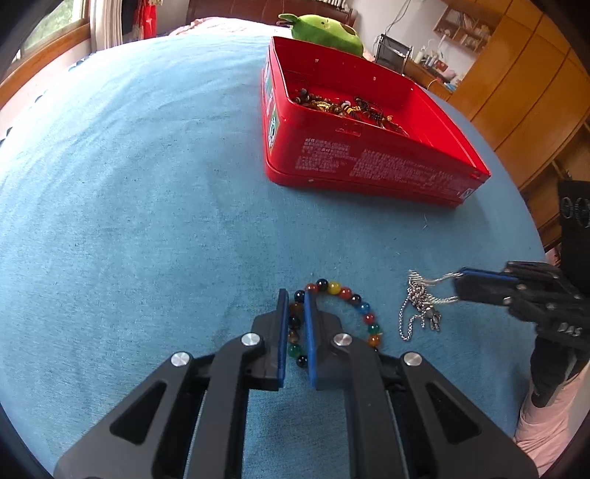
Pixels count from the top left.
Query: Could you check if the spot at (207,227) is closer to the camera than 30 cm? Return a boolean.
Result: True
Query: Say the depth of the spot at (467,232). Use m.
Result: 0.221
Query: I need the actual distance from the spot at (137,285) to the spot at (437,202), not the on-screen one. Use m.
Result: 0.282
